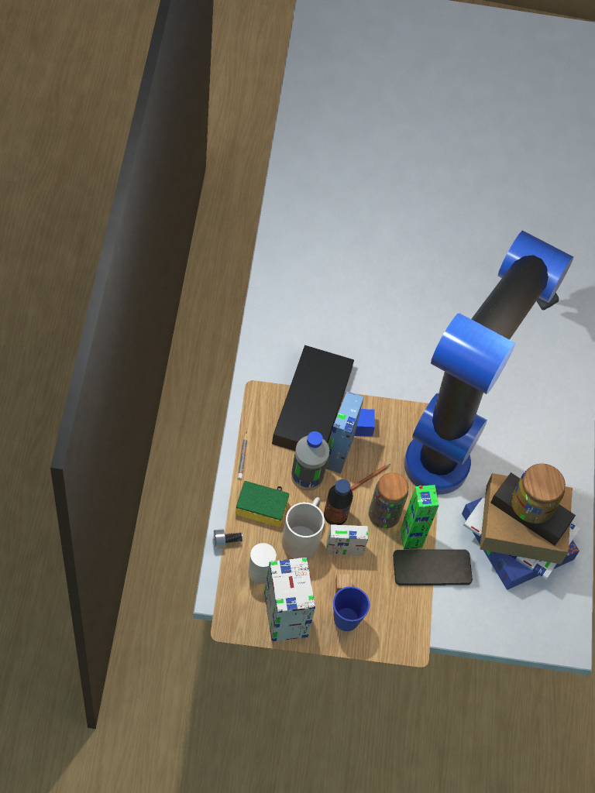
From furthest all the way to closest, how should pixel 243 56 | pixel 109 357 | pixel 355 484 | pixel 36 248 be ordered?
pixel 243 56 → pixel 36 248 → pixel 355 484 → pixel 109 357

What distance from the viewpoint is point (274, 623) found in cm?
264.5

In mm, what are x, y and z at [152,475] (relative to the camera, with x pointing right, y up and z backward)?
(-390, -211, -3799)

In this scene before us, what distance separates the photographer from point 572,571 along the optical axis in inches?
112.18

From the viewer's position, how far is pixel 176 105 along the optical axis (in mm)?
3177

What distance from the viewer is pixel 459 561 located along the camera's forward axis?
2830 millimetres

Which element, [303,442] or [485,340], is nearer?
[485,340]

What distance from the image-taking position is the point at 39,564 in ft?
11.95

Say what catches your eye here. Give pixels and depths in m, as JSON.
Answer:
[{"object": "box", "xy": [289, 599], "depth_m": 2.601}, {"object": "sponge", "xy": [262, 503], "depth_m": 2.822}]

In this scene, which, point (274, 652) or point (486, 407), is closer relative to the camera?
point (486, 407)

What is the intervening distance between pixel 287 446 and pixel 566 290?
30.21 inches

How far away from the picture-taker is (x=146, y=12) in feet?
15.22

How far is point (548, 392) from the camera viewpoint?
120.41 inches

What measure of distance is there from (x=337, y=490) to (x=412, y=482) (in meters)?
0.23

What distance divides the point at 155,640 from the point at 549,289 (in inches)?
56.87

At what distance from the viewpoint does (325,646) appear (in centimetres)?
272.5

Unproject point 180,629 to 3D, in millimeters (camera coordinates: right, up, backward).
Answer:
(-297, -592, -3587)

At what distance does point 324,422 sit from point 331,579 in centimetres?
33.4
